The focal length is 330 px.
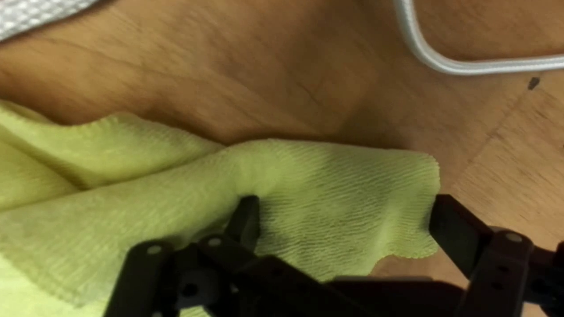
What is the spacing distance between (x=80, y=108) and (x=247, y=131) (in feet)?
0.24

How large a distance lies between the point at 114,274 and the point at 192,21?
0.10 metres

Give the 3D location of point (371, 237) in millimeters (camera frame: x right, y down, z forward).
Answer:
(42, 37, 150)

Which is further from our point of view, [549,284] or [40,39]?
[40,39]

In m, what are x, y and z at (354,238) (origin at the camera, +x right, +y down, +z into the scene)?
(0.033, 0.037, 0.149)

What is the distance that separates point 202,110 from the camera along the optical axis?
147 millimetres

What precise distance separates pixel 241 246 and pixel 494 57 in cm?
14.3

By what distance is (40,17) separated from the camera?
121 mm

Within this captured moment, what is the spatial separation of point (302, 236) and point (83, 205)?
0.09 m

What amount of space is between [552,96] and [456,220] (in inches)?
3.42

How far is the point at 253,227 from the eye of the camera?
0.14 metres

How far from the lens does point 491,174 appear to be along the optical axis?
6.79 inches

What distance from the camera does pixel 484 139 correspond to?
16.6 centimetres

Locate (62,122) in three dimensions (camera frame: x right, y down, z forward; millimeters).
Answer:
(-96, -16, 142)

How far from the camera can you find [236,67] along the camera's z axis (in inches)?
5.60

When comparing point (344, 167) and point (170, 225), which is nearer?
point (170, 225)

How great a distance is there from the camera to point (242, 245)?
0.386ft

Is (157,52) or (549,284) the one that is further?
(157,52)

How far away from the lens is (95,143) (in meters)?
0.13

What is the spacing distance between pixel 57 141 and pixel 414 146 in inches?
6.19

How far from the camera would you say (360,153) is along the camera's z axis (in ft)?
0.49
